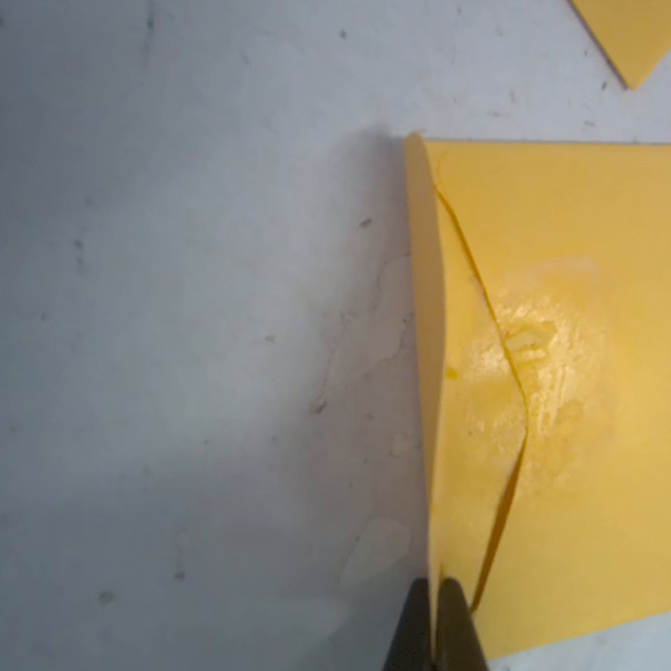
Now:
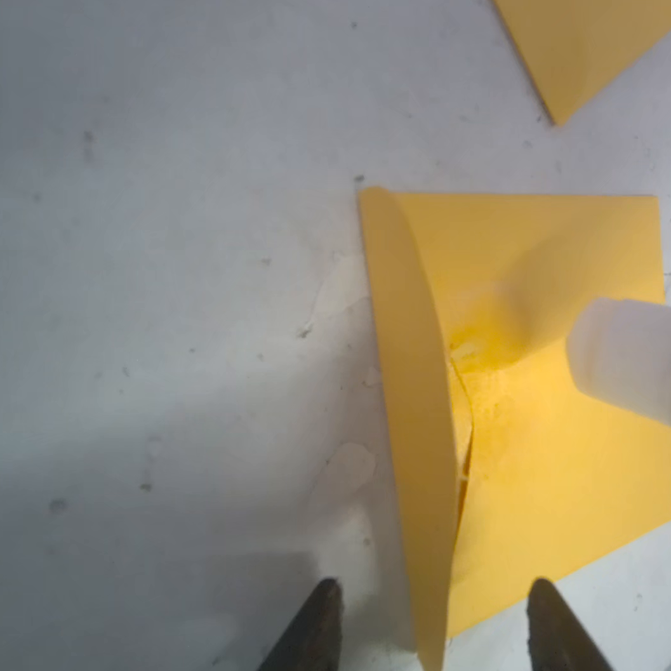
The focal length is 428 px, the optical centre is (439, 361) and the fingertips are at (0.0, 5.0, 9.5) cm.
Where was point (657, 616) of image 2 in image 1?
out of view
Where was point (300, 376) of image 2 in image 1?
[319, 453]
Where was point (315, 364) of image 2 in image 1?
[334, 439]
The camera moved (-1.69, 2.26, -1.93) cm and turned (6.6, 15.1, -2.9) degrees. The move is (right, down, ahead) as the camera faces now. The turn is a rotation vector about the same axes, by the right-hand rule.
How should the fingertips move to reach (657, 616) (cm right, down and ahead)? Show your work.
Same point in image 1: out of view, so can't triangulate
Estimated depth ≈ 15.9 cm
Right of the camera ≈ 8.2 cm
Down from the camera ≈ 8.9 cm
Offset = (right, down, depth) - fingertips = (8.2, 8.9, 15.9) - (0.0, 5.0, 9.5) = (8.2, 3.9, 6.4) cm
Is that point where the fingertips would close? no
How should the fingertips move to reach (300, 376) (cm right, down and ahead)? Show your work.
Same point in image 1: (319, 453)
Lens distortion: small
Corrected for the turn = (319, 453) rotated by (-6.6, -15.1, 2.9) degrees = (170, 511)
Shift in y = 511 - 376 = 135 px
Pixels from centre = 511 - 361 = 150 px
Depth = (focal length × move down - pixels from centre × move ahead) / shift = (428 × 2.26 - 150 × (-1.93)) / 135 = (967.28 - (-289.5)) / 135 = 1256.78 / 135 = 9.3 cm
Right of the camera = (x - centre x) × depth / focal length = (300 - 439) × 9.3 / 428 = -3.0 cm
Down from the camera = (y - centre y) × depth / focal length = (376 - 361) × 9.3 / 428 = 0.3 cm
Offset = (right, down, depth) - fingertips = (-3.0, 0.3, 9.3) - (0.0, 5.0, 9.5) = (-3.0, -4.7, -0.2) cm
Is that point where the fingertips would close? no
